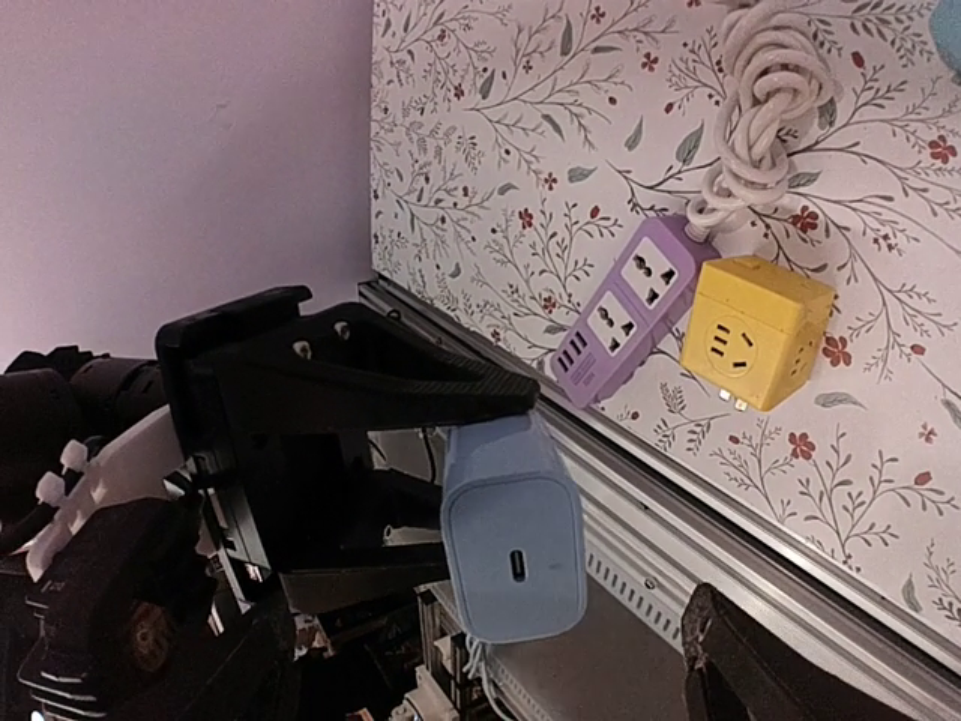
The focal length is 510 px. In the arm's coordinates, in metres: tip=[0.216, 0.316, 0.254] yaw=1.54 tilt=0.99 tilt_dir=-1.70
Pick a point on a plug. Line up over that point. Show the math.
Plug: pixel (759, 314)
Where the gripper would land: (525, 603)
Error right in the image ≈ -0.048 m, ignoring height (the point only appears right of the landing spot because of the viewpoint)
Error up in the image ≈ 0.024 m
Image right, in the arm's axes = (cos(yaw), sin(yaw)) = (cos(1.54), sin(1.54)) = (0.031, 1.000)
Image up, in the arm's axes = (-sin(yaw), cos(yaw)) = (-1.000, 0.031)
Move = error right · image right + error up · image up = -0.048 · (0.031, 1.000) + 0.024 · (-1.000, 0.031) = (-0.025, -0.047) m
New position = tip + move = (0.216, 0.316) + (-0.025, -0.047) = (0.191, 0.269) m
Length of the move = √((-0.025)² + (-0.047)²) = 0.053 m
Lined up before moving (within 0.02 m)? 0.053 ≥ 0.02, so no
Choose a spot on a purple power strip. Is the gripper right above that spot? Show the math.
Purple power strip: pixel (646, 293)
Where the gripper would land: (525, 603)
Error right in the image ≈ -0.139 m, ignoring height (the point only appears right of the landing spot because of the viewpoint)
Error up in the image ≈ 0.012 m
Image right, in the arm's axes = (cos(yaw), sin(yaw)) = (cos(1.54), sin(1.54)) = (0.031, 1.000)
Image up, in the arm's axes = (-sin(yaw), cos(yaw)) = (-1.000, 0.031)
Move = error right · image right + error up · image up = -0.139 · (0.031, 1.000) + 0.012 · (-1.000, 0.031) = (-0.016, -0.139) m
New position = tip + move = (0.216, 0.316) + (-0.016, -0.139) = (0.200, 0.177) m
Length of the move = √((-0.016)² + (-0.139)²) = 0.140 m
Lined up (within 0.02 m)? 0.140 ≥ 0.02, so no
